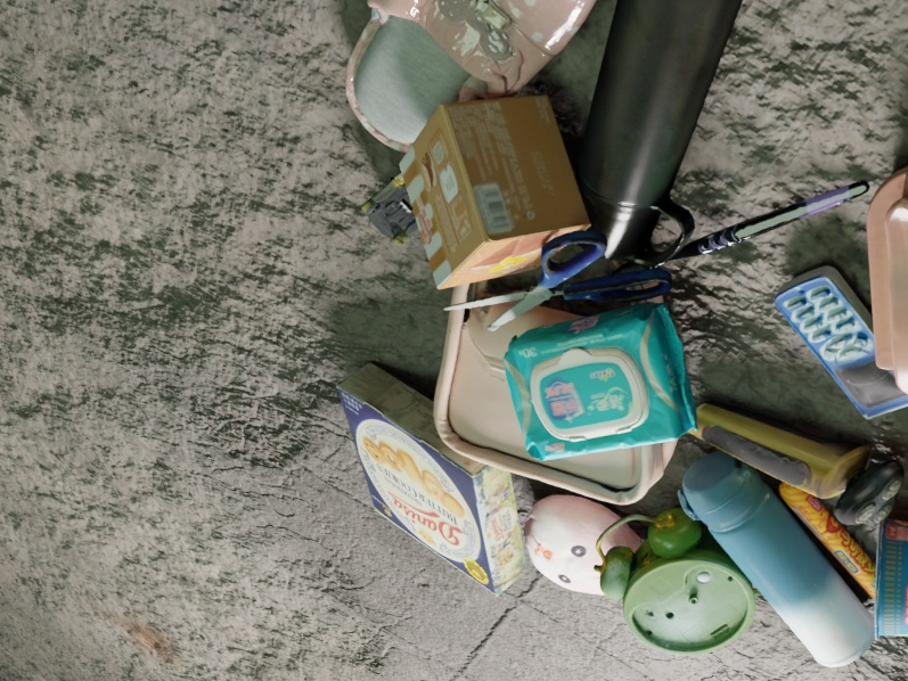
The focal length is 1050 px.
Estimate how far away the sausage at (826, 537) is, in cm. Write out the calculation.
Edges: (781, 482), (875, 586)
True size across the view ≈ 11.7 cm
Apparent size = √((875 - 781)² + (586 - 482)²) = 140 px
Depth = focal length × true size / apparent size = 1050 × 11.7 / 140 = 87.8 cm
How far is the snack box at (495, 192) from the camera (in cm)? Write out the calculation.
Edges: (465, 101), (516, 273)
True size across the view ≈ 11.7 cm
Apparent size = √((516 - 465)² + (273 - 101)²) = 179 px
Depth = focal length × true size / apparent size = 1050 × 11.7 / 179 = 68.6 cm
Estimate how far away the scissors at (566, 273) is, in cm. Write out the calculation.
Edges: (444, 310), (659, 268)
True size across the view ≈ 14.8 cm
Apparent size = √((659 - 444)² + (310 - 268)²) = 219 px
Depth = focal length × true size / apparent size = 1050 × 14.8 / 219 = 71.0 cm
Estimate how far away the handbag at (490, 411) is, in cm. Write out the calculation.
Edges: (438, 369), (676, 445)
True size across the view ≈ 19.2 cm
Apparent size = √((676 - 438)² + (445 - 369)²) = 250 px
Depth = focal length × true size / apparent size = 1050 × 19.2 / 250 = 80.6 cm
